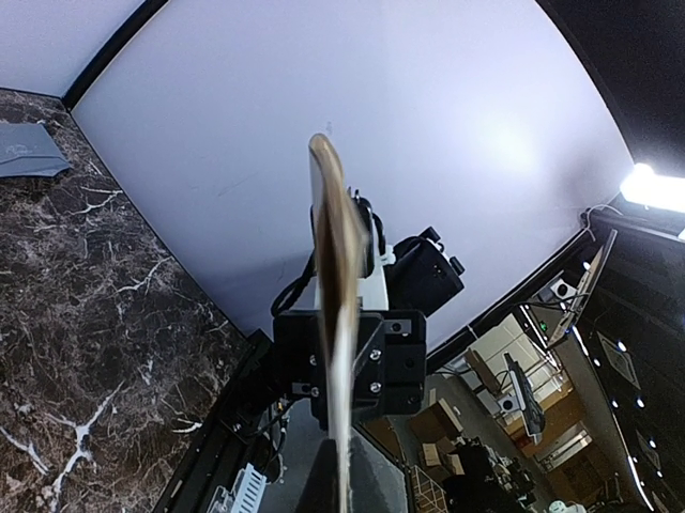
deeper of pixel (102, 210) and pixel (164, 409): pixel (102, 210)
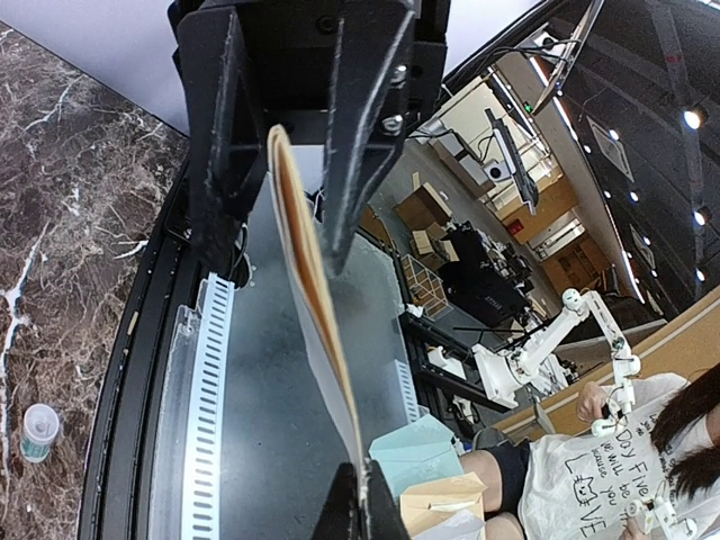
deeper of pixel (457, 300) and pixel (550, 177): pixel (550, 177)
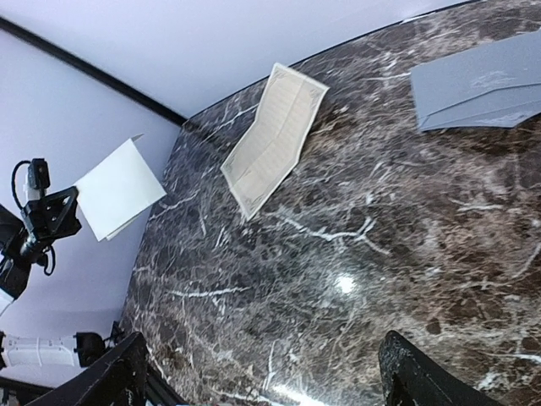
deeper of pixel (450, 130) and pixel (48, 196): pixel (48, 196)
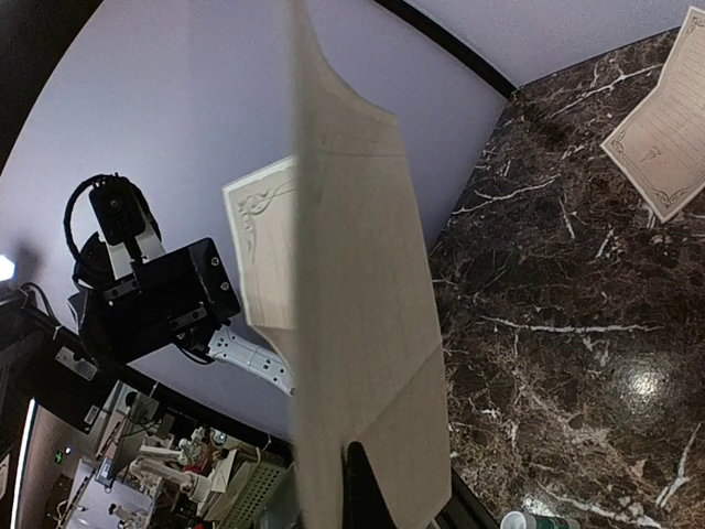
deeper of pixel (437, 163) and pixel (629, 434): pixel (437, 163)
